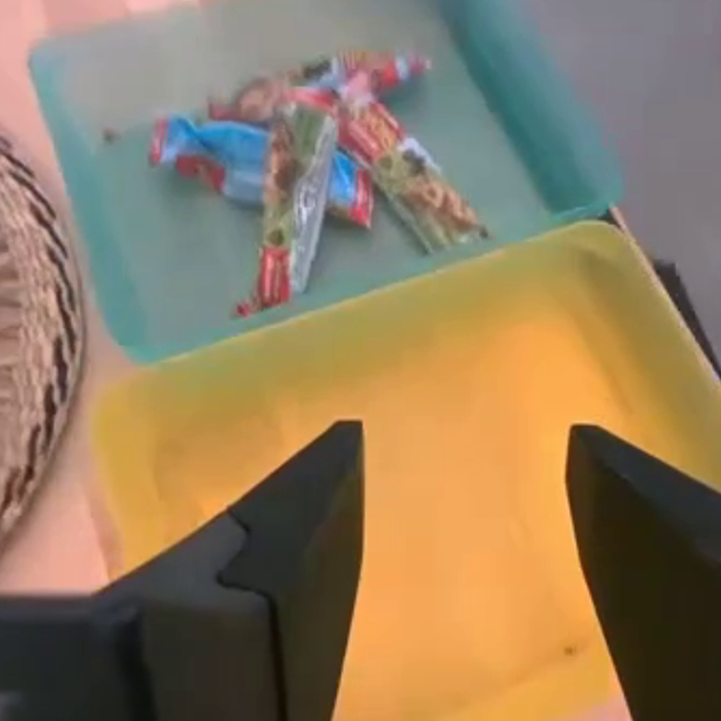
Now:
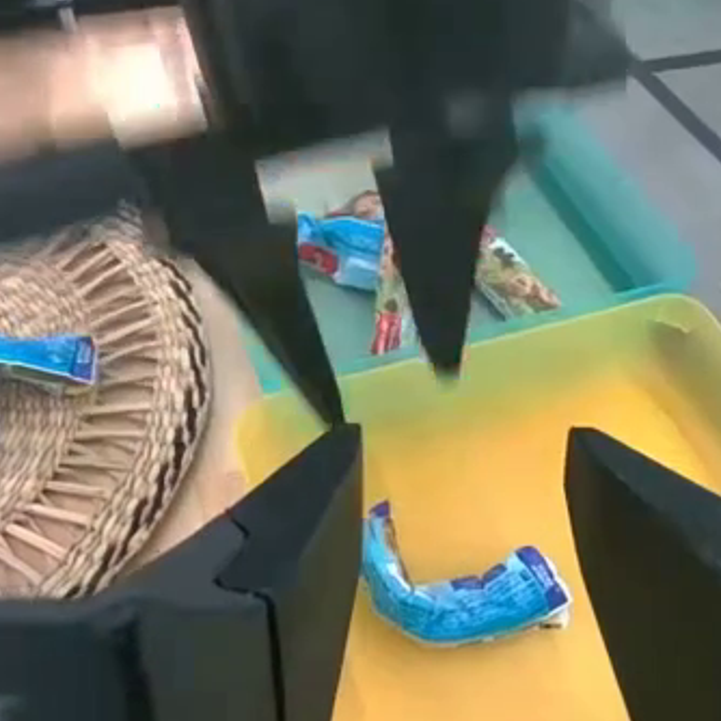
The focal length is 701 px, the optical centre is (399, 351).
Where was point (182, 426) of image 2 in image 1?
[52, 383]
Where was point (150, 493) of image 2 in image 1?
[21, 462]
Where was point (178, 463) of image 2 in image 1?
[49, 426]
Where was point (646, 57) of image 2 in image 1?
out of view
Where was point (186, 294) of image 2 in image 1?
[50, 222]
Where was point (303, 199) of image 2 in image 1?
[183, 89]
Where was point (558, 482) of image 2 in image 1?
[462, 427]
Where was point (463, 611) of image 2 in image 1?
hidden
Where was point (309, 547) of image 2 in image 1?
on the gripper
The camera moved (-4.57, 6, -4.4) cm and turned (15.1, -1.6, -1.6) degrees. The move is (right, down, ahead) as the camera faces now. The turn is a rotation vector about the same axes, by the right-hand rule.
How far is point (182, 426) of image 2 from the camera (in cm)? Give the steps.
Same point in image 1: (52, 383)
Lens distortion: small
Without the rotation = (52, 383) rotated by (-15.1, 1.6, 1.6) degrees = (57, 563)
Parallax in y = 563 − 426 = 137 px
Pixels from centre = 563 − 351 = 212 px
Depth = (focal length × move down − pixels from centre × move ahead) / parallax = (701 × 6 − 212 × (-4.4)) / 137 = (4206 − (-932.8)) / 137 = 5138.8 / 137 = 37.5 cm
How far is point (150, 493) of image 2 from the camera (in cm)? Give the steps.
Same point in image 1: (21, 462)
Lens distortion: small
Without the rotation = (21, 462) rotated by (-15.1, 1.6, 1.6) degrees = (12, 650)
Parallax in y = 650 − 493 = 157 px
Pixels from centre = 650 − 351 = 299 px
Depth = (focal length × move down − pixels from centre × move ahead) / parallax = (701 × 6 − 299 × (-4.4)) / 157 = (4206 − (-1315.6)) / 157 = 5521.6 / 157 = 35.2 cm
